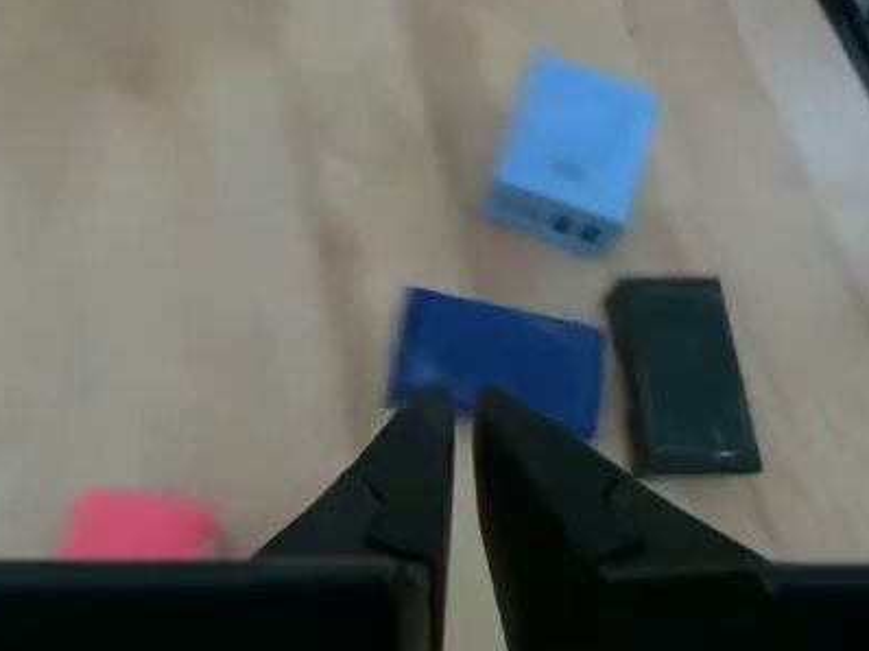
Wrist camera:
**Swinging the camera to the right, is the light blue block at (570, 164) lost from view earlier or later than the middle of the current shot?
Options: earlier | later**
later

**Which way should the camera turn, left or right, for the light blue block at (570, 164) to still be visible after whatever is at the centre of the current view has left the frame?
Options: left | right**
right

